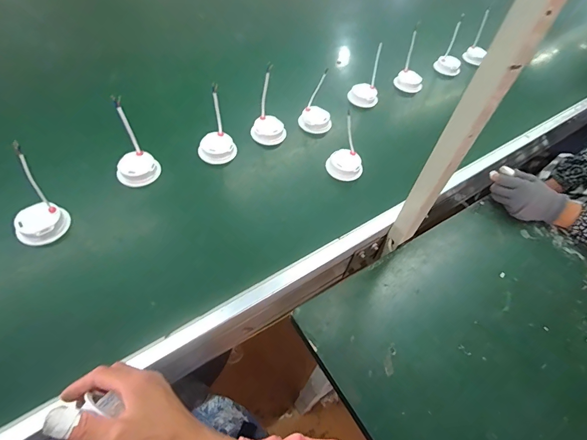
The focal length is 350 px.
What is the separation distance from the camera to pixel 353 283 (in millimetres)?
571

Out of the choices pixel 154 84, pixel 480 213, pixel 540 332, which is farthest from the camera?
pixel 154 84

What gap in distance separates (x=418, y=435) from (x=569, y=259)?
0.45 m

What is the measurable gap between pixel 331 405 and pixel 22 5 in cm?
157.3

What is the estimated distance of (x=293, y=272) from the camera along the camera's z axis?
535 millimetres

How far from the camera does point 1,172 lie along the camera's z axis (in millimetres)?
1387

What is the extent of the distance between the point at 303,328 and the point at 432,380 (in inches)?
7.77

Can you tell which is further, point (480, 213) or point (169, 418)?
point (480, 213)

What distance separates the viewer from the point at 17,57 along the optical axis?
3.979 ft

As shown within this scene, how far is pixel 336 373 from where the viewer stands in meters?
0.48

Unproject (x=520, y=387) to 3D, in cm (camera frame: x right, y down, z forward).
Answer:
(32.7, 24.1, 48.8)

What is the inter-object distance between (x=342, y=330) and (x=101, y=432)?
1.083 feet

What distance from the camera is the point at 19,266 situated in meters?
1.43

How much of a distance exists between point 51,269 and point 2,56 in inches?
30.83

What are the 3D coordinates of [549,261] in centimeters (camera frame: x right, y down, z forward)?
(47.2, 7.6, 62.6)

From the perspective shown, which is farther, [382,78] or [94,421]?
[382,78]

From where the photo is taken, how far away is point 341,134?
2.469 ft

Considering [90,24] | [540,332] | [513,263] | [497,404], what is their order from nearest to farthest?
[497,404]
[540,332]
[513,263]
[90,24]

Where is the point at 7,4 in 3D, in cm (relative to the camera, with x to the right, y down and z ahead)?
(-89.4, -67.4, 111.6)

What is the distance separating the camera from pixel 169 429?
0.32 metres

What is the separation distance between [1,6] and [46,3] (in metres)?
0.12

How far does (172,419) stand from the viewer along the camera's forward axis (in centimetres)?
32.6

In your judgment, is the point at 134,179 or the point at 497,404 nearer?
the point at 497,404
